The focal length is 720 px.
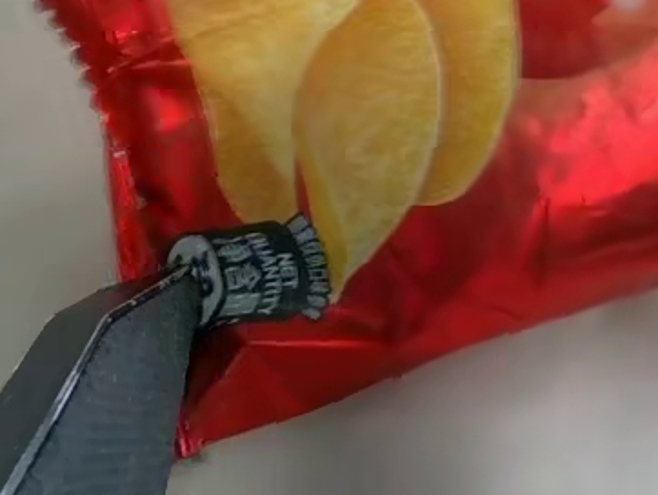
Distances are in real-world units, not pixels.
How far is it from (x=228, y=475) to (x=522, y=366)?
0.046 m

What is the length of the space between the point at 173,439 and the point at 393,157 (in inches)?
1.75

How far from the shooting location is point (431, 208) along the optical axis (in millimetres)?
92

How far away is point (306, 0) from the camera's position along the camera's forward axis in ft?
0.293

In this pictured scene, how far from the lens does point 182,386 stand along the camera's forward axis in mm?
94

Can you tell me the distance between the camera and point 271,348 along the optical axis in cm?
9.8

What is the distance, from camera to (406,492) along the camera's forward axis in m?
0.101

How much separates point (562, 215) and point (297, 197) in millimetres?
35

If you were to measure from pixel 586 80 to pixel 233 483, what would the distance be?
7.3 centimetres

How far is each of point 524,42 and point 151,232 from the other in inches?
2.18

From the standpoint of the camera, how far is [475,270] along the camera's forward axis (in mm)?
98

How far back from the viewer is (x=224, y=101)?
93 mm

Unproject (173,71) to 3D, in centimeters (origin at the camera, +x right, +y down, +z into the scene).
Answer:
(-2.0, -2.3, 9.4)

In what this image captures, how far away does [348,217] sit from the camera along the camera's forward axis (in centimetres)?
9.3

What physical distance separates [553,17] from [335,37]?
0.091ft

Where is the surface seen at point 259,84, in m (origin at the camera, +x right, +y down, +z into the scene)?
(-0.009, -0.021, 0.092)

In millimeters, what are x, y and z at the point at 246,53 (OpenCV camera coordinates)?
(-10, -24, 91)

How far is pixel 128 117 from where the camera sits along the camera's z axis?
97 millimetres
